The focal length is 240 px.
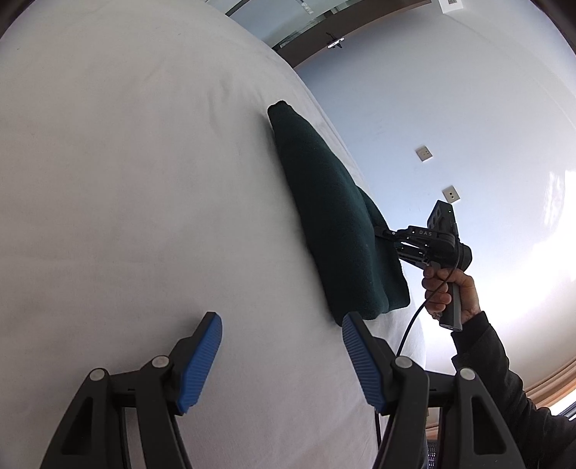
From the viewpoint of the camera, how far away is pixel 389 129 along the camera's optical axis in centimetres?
131.5

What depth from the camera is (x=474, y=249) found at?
99.5 centimetres

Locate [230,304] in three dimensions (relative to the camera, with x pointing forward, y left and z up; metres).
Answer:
(0.127, 0.033, -0.039)

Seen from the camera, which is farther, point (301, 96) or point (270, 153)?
point (301, 96)

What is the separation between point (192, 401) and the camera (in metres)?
0.06

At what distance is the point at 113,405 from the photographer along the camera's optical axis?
0.133 feet

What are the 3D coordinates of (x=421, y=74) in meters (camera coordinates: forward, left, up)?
(1.148, -0.919, 1.119)

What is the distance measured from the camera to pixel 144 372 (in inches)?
2.23

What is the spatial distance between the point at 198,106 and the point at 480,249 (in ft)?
4.56

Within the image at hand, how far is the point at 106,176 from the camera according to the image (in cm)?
9.4

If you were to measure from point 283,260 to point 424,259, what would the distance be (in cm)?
26.5

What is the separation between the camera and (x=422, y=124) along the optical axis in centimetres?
117.9

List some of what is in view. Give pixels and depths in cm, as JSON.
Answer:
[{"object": "sweater", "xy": [335, 217], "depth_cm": 22.5}]

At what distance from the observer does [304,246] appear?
23.0cm

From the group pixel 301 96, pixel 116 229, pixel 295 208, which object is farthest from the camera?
pixel 301 96

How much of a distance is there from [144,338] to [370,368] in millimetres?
94

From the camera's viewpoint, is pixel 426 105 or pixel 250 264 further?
pixel 426 105

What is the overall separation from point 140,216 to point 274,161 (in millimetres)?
188
